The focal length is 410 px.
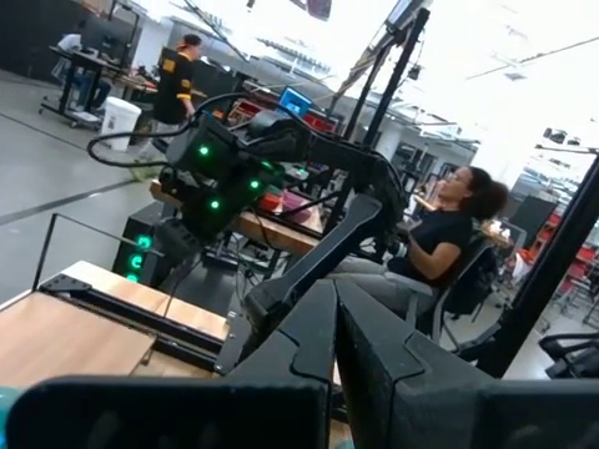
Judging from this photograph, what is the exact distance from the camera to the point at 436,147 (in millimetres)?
4762

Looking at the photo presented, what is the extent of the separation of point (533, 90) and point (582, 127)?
665 mm

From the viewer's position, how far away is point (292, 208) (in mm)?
1899

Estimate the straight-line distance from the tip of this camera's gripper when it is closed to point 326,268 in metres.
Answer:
0.572

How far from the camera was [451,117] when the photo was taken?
463.0cm

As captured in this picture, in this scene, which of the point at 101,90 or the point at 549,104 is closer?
the point at 549,104

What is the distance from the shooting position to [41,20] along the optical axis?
4.845m

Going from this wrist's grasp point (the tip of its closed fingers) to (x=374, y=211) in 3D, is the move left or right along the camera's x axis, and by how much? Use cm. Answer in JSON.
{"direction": "right", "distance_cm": 11.3}

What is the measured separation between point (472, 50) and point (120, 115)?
403.4cm

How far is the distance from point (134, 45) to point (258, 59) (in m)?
1.540

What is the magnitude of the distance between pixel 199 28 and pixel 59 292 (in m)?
4.867

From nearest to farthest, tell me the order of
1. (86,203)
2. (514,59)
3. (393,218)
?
(393,218), (86,203), (514,59)

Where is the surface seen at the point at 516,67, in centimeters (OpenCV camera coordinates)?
(232.0, -167.9, 430.7)

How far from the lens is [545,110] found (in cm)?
438.0

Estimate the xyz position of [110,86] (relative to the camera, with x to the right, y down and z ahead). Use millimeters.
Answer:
(-2373, -1729, 5059)

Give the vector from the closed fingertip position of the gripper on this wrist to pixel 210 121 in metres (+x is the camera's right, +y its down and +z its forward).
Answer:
(-0.118, -0.144, 0.380)

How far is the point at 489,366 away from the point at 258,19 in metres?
4.890

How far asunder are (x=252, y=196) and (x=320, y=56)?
4591mm

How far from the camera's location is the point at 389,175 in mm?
647

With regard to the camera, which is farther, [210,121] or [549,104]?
[549,104]

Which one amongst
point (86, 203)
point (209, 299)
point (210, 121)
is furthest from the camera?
point (86, 203)

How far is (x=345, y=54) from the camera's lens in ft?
15.276

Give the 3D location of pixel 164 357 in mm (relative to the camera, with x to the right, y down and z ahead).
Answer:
(-224, 220, 666)

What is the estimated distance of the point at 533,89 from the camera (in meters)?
4.362

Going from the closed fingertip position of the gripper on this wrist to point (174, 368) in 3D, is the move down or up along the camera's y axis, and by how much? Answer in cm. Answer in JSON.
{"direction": "down", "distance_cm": 21.3}

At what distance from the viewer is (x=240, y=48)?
480.8cm

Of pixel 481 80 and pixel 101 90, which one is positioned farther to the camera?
pixel 101 90
